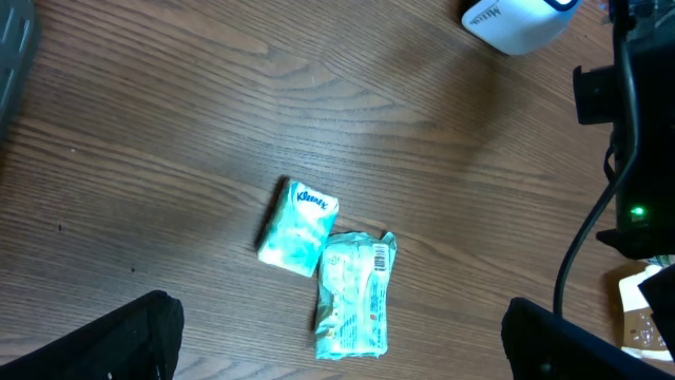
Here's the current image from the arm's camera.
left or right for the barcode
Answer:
To reach the barcode, the hand has to go right.
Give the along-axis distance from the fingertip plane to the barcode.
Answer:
The along-axis distance from the fingertips to the barcode works out to 20.3 cm.
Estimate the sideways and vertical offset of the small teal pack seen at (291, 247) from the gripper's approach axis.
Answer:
Aligning the claw with the small teal pack seen at (291, 247) in the gripper's own frame takes 4.0 cm left and 10.3 cm down.
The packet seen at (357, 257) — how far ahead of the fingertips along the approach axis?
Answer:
Along where the gripper points, the separation between its tips and the packet seen at (357, 257) is 19.1 cm.
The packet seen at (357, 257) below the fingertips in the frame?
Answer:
No.
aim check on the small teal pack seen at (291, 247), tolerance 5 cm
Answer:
no
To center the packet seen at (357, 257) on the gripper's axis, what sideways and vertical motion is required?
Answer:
In the gripper's own frame, pointing the fingers straight at the packet seen at (357, 257) calls for a shift of 1.8 cm right and 12.6 cm down.
